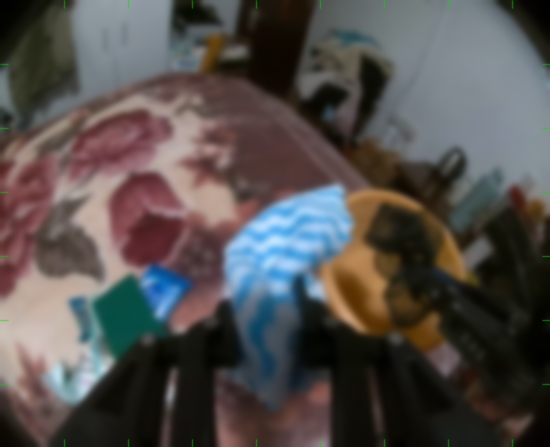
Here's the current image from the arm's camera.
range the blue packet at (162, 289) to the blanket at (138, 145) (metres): 0.464
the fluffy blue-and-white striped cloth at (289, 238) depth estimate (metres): 0.126
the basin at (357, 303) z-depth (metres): 0.328
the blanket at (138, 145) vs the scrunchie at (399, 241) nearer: scrunchie
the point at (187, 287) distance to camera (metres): 0.283
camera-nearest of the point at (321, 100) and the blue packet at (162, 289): blue packet at (162, 289)
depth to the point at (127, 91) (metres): 0.633
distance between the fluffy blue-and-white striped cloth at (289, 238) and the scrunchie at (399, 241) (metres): 0.096
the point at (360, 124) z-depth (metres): 1.558
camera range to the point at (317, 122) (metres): 1.497
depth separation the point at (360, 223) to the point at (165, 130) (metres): 0.169
